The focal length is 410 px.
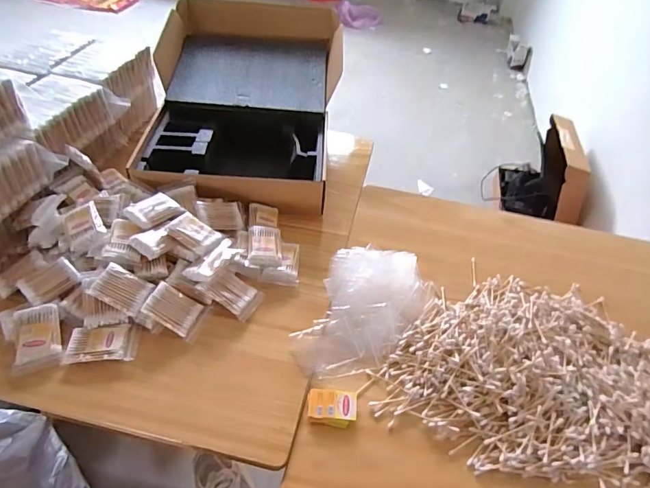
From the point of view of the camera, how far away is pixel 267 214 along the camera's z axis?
2.540ft

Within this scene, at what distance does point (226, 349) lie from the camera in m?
0.60

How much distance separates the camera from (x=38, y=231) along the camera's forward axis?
0.66 m

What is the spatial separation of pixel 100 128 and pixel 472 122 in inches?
80.31

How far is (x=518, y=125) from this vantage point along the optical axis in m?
2.35

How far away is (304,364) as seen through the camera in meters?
0.59

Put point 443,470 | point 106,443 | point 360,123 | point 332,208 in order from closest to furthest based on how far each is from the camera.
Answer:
point 443,470, point 332,208, point 106,443, point 360,123

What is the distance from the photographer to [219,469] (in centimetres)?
76.4

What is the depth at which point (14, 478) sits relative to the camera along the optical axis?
69.5 cm

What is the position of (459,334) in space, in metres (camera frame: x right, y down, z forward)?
(0.204, 0.139, 0.616)

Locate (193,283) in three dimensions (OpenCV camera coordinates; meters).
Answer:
(-0.208, 0.064, 0.650)

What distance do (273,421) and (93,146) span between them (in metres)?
0.69

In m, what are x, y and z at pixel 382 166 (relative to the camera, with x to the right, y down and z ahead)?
(0.263, -0.350, 1.911)

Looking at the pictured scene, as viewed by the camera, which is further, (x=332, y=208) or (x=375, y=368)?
(x=332, y=208)

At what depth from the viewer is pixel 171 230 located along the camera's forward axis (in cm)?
67.0

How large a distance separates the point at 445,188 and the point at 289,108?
113.0 centimetres

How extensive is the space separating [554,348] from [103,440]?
98.7 centimetres

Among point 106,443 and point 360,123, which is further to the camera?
point 360,123

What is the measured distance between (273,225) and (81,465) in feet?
2.38

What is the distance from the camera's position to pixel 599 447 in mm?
526

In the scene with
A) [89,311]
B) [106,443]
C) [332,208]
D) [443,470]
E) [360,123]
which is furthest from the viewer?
[360,123]

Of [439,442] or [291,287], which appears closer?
[439,442]

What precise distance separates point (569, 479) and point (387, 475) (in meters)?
0.24
